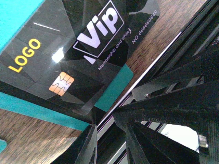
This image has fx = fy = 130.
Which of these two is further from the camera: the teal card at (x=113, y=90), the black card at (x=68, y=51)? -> The teal card
